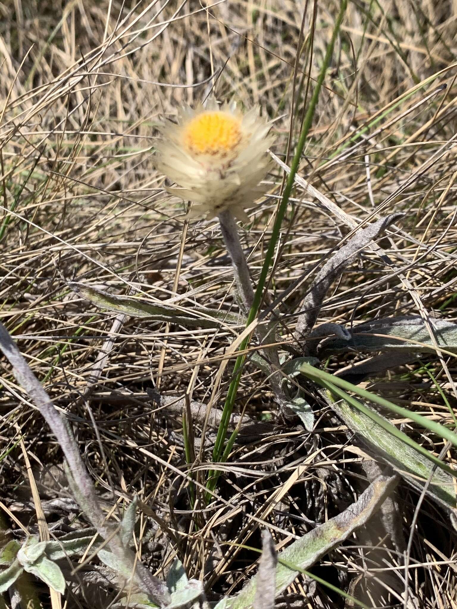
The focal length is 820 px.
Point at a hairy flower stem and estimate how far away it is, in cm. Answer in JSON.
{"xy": [247, 290], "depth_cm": 20.9}
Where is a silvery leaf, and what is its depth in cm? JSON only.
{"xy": [128, 523], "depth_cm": 20.0}
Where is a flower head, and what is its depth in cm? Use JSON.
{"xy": [216, 157], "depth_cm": 17.9}
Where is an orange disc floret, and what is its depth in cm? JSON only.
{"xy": [212, 133], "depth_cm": 18.1}
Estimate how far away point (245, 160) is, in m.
0.181
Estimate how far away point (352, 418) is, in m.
0.218
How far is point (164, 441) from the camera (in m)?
0.251
